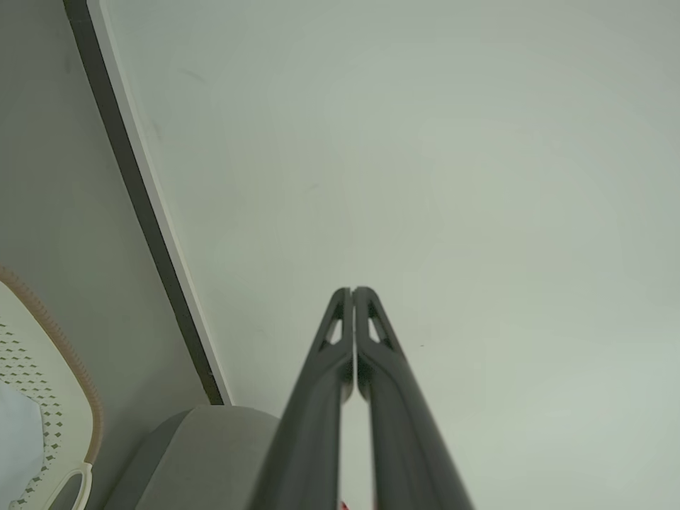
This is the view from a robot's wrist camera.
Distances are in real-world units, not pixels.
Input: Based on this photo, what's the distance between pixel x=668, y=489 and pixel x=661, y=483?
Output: Roughly 6 cm.
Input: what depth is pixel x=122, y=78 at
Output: The camera is 61 cm from pixel x=122, y=78.
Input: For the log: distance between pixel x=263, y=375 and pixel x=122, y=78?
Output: Roughly 73 cm in a straight line.
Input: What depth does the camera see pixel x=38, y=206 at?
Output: It's 51 cm away.
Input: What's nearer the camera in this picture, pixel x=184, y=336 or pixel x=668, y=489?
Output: Pixel x=184, y=336 is in front.
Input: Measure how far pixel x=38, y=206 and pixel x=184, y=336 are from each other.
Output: The distance is about 46 cm.
